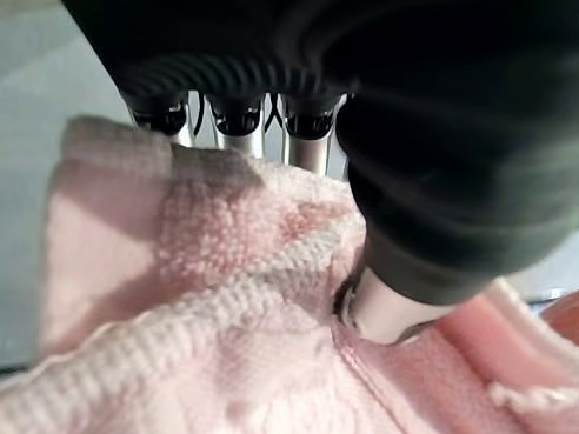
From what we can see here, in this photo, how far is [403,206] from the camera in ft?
0.220

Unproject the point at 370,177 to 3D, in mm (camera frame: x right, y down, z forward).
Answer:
(14, -7, 68)

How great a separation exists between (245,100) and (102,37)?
38 millimetres

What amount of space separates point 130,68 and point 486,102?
92 millimetres

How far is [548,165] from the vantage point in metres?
0.063

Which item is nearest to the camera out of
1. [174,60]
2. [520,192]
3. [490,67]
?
[490,67]

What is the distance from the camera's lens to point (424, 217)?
2.64 inches

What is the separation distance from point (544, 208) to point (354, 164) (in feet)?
0.116

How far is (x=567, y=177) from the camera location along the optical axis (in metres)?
0.066

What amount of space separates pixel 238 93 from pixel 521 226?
8.1 centimetres

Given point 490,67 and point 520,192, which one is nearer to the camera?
point 490,67

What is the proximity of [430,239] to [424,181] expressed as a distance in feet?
0.073

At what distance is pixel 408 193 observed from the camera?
6.2cm

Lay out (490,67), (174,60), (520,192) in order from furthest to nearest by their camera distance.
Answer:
(174,60), (520,192), (490,67)

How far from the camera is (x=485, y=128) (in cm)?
4.7

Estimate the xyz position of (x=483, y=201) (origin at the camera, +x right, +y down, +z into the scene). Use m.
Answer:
(0.030, -0.002, 0.059)

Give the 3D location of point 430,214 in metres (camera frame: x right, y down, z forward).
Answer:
(0.024, 0.000, 0.065)

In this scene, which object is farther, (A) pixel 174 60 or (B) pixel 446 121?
(A) pixel 174 60

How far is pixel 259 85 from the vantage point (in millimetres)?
98

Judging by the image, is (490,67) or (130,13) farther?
(130,13)

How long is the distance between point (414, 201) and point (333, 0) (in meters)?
0.033

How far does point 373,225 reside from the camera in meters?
0.080

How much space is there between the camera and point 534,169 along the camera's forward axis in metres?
0.062
